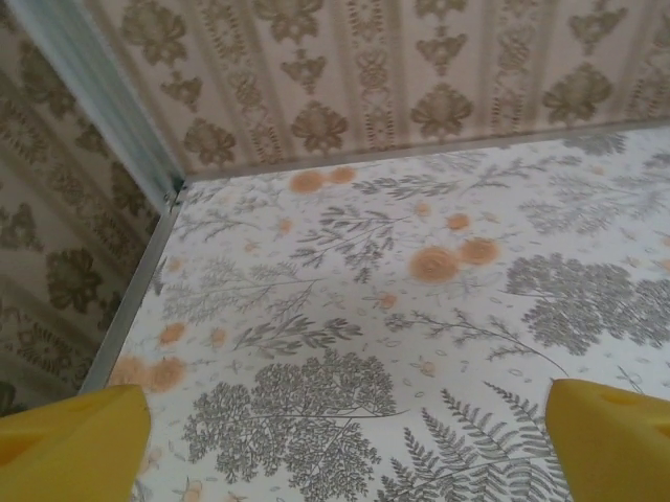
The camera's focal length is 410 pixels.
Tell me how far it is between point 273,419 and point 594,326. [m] 0.241 m
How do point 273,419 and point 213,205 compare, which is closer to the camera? point 273,419
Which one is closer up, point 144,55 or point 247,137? point 144,55
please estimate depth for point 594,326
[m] 0.291 m
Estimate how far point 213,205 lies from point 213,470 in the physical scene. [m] 0.283 m
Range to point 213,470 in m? 0.278 m
